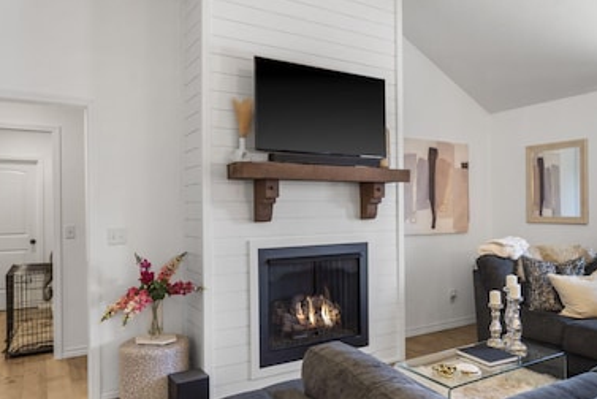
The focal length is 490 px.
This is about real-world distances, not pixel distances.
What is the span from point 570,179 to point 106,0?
163 inches

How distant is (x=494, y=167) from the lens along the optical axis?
5.19m

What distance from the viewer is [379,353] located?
373 cm

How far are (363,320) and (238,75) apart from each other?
77.7 inches

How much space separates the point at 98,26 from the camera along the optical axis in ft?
11.4

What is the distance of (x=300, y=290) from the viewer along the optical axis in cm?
352

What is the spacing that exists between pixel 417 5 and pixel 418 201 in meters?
1.80

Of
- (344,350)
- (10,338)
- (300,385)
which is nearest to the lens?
(344,350)

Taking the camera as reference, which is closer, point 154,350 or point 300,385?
point 300,385

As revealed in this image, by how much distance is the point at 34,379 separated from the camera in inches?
152

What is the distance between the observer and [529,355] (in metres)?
2.52

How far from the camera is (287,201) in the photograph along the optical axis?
11.3 ft

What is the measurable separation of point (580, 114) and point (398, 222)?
2.17 m

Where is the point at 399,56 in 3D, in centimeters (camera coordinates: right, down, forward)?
(84, -117, 392)

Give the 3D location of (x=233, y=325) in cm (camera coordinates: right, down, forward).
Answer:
(-41, 83, 327)

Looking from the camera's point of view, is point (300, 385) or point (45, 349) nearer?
point (300, 385)

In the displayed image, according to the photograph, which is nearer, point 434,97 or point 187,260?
point 187,260

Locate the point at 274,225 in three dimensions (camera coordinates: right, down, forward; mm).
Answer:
(-147, 182, 3406)

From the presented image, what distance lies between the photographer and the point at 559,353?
252cm

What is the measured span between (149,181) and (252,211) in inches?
30.8

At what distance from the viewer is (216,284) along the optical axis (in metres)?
3.22

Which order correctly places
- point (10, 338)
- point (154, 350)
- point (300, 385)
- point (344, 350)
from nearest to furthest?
point (344, 350)
point (300, 385)
point (154, 350)
point (10, 338)

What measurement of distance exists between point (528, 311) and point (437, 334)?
130 centimetres
